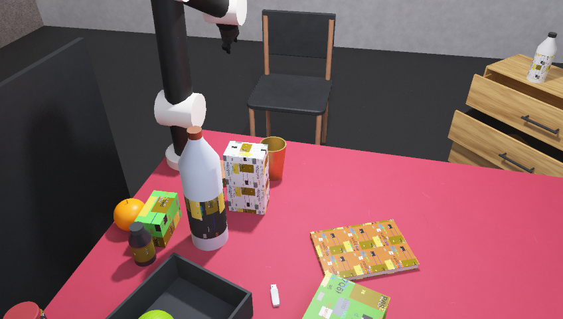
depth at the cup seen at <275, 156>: 1144 mm
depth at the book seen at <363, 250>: 977 mm
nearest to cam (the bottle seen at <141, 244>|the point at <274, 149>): the bottle seen at <141, 244>
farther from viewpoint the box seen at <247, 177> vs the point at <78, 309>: the box seen at <247, 177>
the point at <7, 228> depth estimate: 1151 mm
